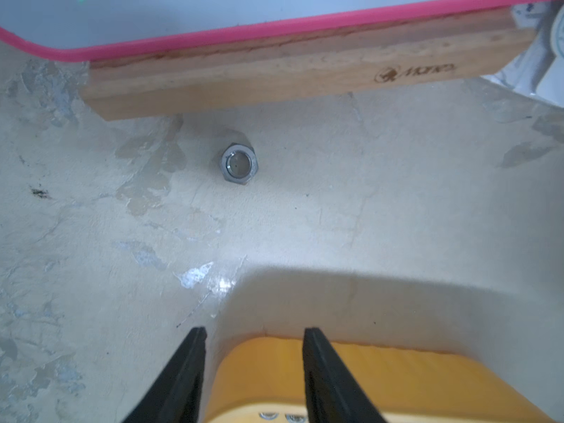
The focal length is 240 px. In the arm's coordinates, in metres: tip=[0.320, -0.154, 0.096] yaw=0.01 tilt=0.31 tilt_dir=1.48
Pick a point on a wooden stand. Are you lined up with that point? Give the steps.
Wooden stand: pixel (339, 60)
Spot straight below the gripper: (255, 260)
Offset right in the image ≈ 0.034 m
Offset up in the image ≈ 0.105 m
Image right, in the arm's axes = (cos(yaw), sin(yaw)) = (cos(0.01), sin(0.01)) = (1.000, 0.010)
Image up, in the arm's axes = (-sin(yaw), cos(yaw)) = (-0.010, 1.000)
Move = offset right × image right + offset up × image up = 0.034 × (1.000, 0.010) + 0.105 × (-0.010, 1.000) = (0.033, 0.105) m
Goal = tip + move = (0.320, -0.154) + (0.033, 0.105) = (0.353, -0.049) m
Distance to move = √(0.033² + 0.105²) = 0.110 m
Lined up (within 0.02 m)? 0.110 ≥ 0.02, so no
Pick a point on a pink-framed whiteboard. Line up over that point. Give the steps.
Pink-framed whiteboard: pixel (57, 30)
Spot straight below the gripper: (255, 260)
Offset right in the image ≈ -0.072 m
Offset up in the image ≈ 0.110 m
Image right, in the arm's axes = (cos(yaw), sin(yaw)) = (cos(0.01), sin(0.01)) = (1.000, 0.010)
Image up, in the arm's axes = (-sin(yaw), cos(yaw)) = (-0.010, 1.000)
Move = offset right × image right + offset up × image up = -0.072 × (1.000, 0.010) + 0.110 × (-0.010, 1.000) = (-0.073, 0.109) m
Goal = tip + move = (0.320, -0.154) + (-0.073, 0.109) = (0.247, -0.045) m
Distance to move = √((-0.073)² + 0.109²) = 0.131 m
Lined up before moving (within 0.02 m)? 0.131 ≥ 0.02, so no
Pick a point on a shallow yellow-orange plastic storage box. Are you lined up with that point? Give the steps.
Shallow yellow-orange plastic storage box: pixel (420, 386)
Spot straight below the gripper: (255, 260)
Offset right in the image ≈ 0.099 m
Offset up in the image ≈ -0.061 m
Image right, in the arm's axes = (cos(yaw), sin(yaw)) = (cos(0.01), sin(0.01)) = (1.000, 0.010)
Image up, in the arm's axes = (-sin(yaw), cos(yaw)) = (-0.010, 1.000)
Move = offset right × image right + offset up × image up = 0.099 × (1.000, 0.010) + (-0.061) × (-0.010, 1.000) = (0.100, -0.060) m
Goal = tip + move = (0.320, -0.154) + (0.100, -0.060) = (0.420, -0.214) m
Distance to move = √(0.100² + (-0.060)²) = 0.117 m
Lined up (within 0.02 m)? 0.117 ≥ 0.02, so no
